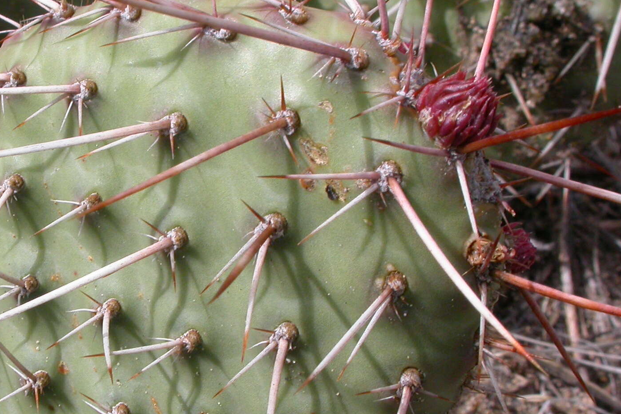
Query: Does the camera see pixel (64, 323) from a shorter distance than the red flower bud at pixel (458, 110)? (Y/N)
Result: N
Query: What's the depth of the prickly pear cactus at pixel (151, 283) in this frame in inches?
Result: About 9.6 inches
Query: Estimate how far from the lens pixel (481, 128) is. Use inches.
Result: About 8.6 inches
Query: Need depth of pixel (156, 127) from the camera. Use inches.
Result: About 9.1 inches
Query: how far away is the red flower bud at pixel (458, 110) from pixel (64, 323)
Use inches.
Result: About 3.7 inches
